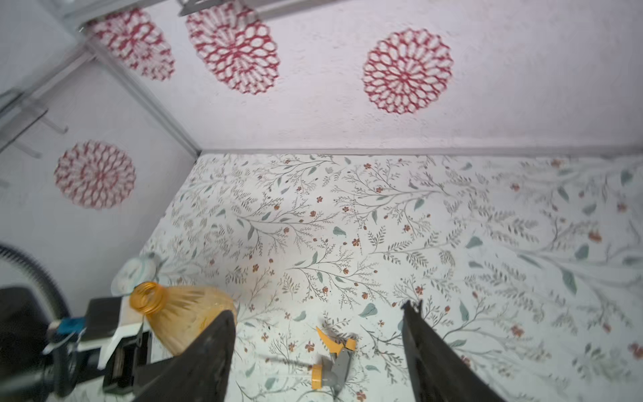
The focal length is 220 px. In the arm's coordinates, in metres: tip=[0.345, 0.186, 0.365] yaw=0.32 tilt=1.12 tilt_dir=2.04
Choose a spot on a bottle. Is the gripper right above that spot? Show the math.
Bottle: pixel (179, 310)
Where the gripper would land: (382, 363)
Error right in the picture: about -0.210 m
Error up in the picture: about 0.040 m
Picture right, in the arm's axes = (cos(yaw), sin(yaw)) = (cos(0.32), sin(0.32)) = (0.949, 0.315)
Picture up, in the arm's axes = (-sin(yaw), cos(yaw)) = (-0.315, 0.949)
Move = error right * picture right + error up * picture up = -0.210 * (0.949, 0.315) + 0.040 * (-0.315, 0.949) = (-0.212, -0.028) m
Target = tip + move = (0.345, 0.186) + (-0.212, -0.028) = (0.133, 0.158) m
Length of the move = sqrt((-0.212)^2 + (-0.028)^2) = 0.214 m
Lined up (within 0.02 m)? 0.214 >= 0.02, so no
